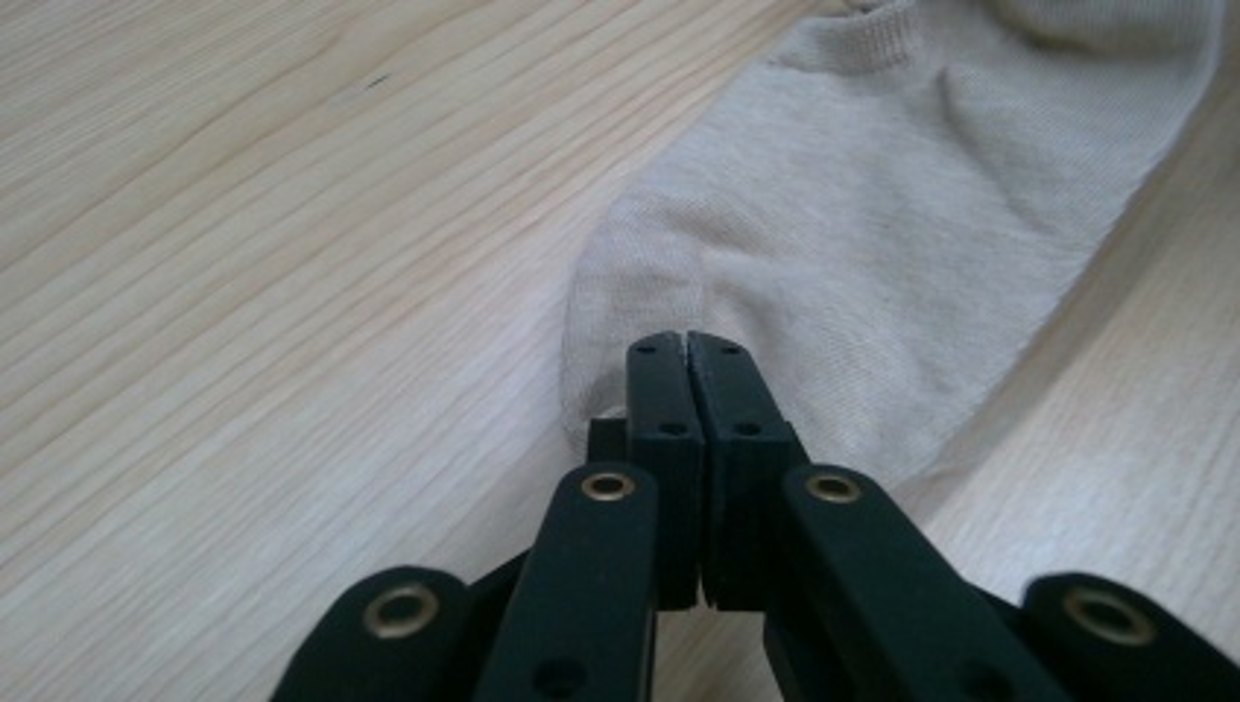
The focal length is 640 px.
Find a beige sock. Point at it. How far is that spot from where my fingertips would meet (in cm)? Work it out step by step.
Where the fingertips would meet: at (677, 387), depth ≈ 11.2 cm
Beige sock: at (864, 226), depth ≈ 12.2 cm
Forward = object depth − fingertip depth = 12.2 − 11.2 = 1.0 cm
Right of the fingertips ≈ 3.7 cm
Down from the fingertips ≈ -3.0 cm
Distance = √(forward² + right² + down²) = √(1.0² + 3.7² + (-3.0)²) = 4.9 cm
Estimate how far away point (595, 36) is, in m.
0.162
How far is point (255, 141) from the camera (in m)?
0.146
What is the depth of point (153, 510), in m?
0.108
